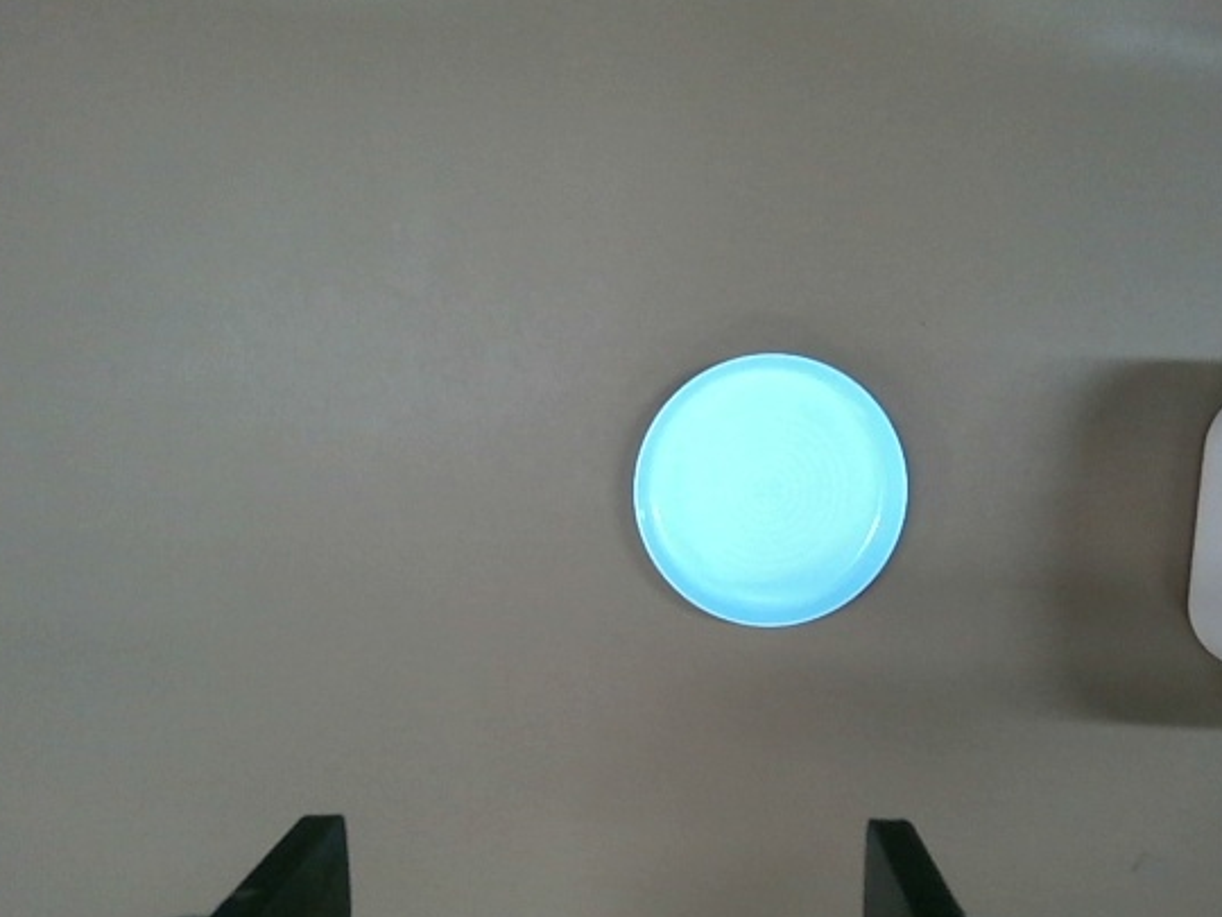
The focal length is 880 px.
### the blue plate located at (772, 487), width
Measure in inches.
7.3 in

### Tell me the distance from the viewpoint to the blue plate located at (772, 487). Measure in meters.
0.613 m

